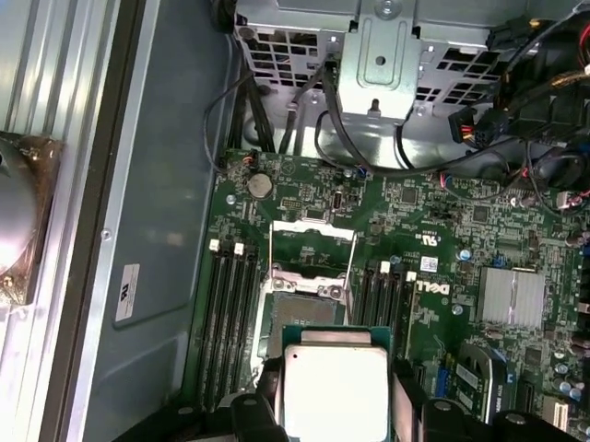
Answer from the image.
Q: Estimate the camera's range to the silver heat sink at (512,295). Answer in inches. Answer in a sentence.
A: The depth of the silver heat sink at (512,295) is 11.0 in.
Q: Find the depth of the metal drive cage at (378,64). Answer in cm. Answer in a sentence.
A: Along the camera's viewing axis, the metal drive cage at (378,64) is 23.0 cm out.
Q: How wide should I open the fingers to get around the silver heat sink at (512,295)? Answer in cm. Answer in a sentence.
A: The real width of the silver heat sink at (512,295) is roughly 4.7 cm.
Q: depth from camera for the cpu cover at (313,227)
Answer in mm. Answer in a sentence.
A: From where the picture was taken, the cpu cover at (313,227) is about 303 mm away.
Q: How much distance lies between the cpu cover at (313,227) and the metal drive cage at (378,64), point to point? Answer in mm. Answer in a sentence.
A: The distance of the cpu cover at (313,227) from the metal drive cage at (378,64) is about 132 mm.
